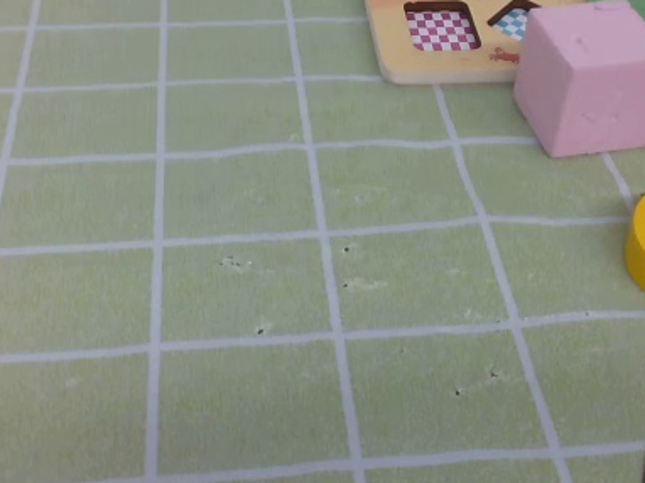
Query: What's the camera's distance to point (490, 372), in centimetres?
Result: 26.5
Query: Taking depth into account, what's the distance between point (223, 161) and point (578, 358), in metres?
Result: 0.126
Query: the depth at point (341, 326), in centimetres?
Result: 27.5
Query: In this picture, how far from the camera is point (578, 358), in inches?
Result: 10.6
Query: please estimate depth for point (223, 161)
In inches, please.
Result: 12.8
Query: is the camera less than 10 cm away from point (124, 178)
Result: no
